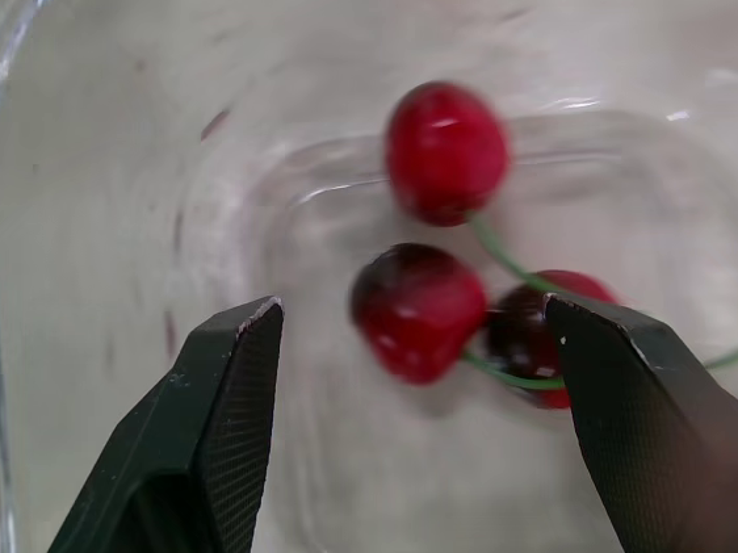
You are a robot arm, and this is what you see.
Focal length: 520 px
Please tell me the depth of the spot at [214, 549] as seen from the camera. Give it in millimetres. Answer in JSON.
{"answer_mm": 64}

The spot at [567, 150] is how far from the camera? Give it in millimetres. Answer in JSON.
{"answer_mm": 133}

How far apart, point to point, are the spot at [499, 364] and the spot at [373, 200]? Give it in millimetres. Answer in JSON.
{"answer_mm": 52}

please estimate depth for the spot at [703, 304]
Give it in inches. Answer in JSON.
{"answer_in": 5.0}

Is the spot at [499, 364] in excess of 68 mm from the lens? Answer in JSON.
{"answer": true}

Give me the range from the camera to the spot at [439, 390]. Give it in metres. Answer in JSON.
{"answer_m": 0.127}

